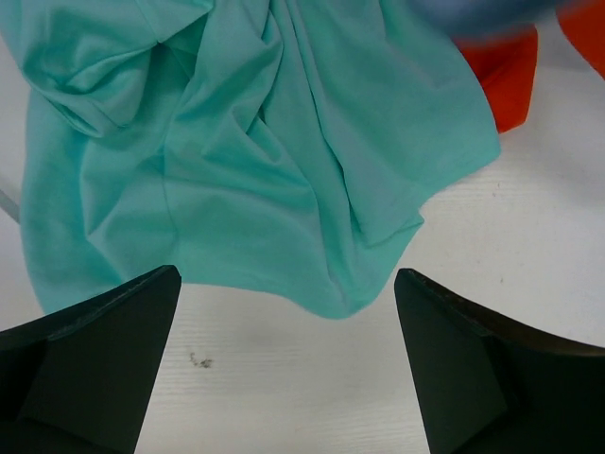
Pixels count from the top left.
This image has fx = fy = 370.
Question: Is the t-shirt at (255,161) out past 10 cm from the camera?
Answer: yes

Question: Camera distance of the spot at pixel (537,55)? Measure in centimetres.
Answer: 27.5 cm

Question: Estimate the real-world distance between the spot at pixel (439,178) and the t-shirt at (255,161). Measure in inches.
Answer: 5.0 in

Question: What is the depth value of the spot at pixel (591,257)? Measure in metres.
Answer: 0.293 m

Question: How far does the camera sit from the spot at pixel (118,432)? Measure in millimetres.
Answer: 101 mm

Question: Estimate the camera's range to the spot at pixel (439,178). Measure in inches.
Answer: 10.0 in

